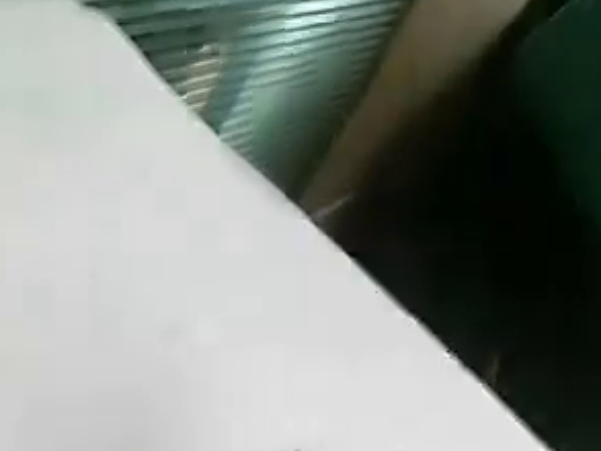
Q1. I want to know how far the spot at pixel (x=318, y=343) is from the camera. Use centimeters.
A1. 55.4 cm

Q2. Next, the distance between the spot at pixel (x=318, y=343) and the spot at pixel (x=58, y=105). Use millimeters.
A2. 222 mm

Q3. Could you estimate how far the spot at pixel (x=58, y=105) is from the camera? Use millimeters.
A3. 596 mm

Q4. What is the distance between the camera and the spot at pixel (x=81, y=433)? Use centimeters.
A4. 43.8 cm

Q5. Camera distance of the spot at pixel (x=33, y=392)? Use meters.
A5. 0.443 m

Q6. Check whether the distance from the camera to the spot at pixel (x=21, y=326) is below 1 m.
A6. yes

